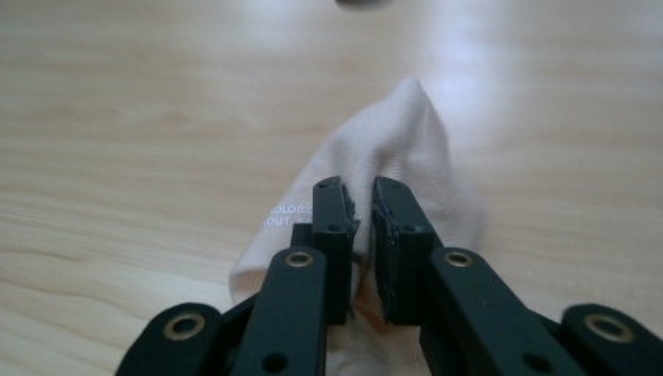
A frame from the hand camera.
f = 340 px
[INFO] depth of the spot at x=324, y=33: 26.1 cm
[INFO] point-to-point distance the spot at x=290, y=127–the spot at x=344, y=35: 10.6 cm
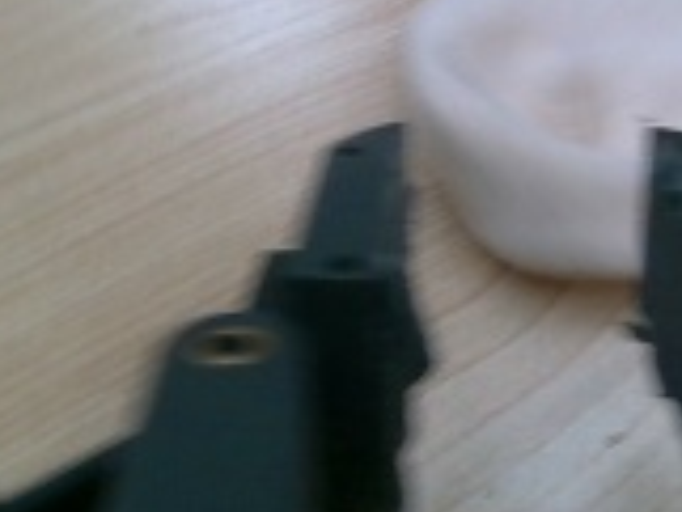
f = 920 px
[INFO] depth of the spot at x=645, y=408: 13.4 cm
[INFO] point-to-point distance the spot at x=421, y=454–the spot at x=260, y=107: 7.9 cm
